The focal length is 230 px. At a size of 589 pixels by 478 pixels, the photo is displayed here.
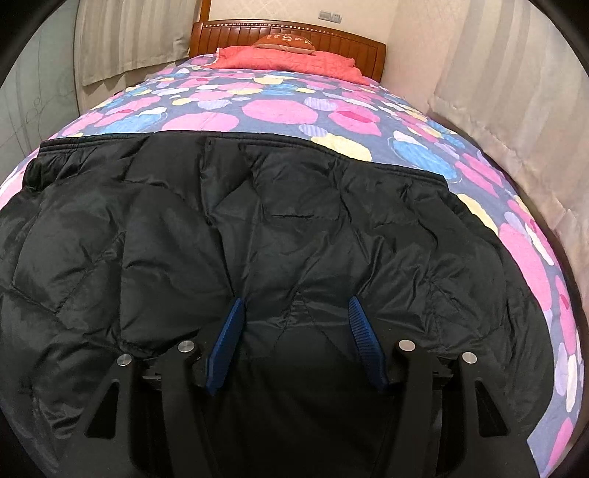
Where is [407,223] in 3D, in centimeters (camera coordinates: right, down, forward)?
(8.0, -1.7, 15.2)

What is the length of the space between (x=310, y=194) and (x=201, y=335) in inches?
4.36

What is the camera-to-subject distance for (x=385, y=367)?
0.065 meters

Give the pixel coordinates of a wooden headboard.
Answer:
(287, 28)

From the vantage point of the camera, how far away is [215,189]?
135 millimetres

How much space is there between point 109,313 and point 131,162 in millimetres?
121

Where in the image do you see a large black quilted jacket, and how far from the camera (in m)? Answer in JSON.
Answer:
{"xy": [294, 220], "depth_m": 0.135}

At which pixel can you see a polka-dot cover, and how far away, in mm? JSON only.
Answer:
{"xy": [279, 110], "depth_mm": 395}

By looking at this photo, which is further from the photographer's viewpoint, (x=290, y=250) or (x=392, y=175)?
(x=392, y=175)

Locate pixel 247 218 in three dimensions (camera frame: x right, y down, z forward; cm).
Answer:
(-2.9, -1.6, 12.8)

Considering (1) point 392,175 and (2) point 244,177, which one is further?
(1) point 392,175

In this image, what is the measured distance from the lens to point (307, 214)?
0.139 metres

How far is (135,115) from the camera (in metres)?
0.342

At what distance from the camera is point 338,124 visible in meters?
0.387

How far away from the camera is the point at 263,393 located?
0.081m

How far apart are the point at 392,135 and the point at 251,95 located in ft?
1.165

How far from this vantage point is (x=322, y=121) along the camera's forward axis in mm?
382

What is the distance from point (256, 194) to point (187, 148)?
70mm

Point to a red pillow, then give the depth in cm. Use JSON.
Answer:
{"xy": [287, 59], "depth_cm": 92.9}

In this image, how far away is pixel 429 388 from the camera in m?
0.048
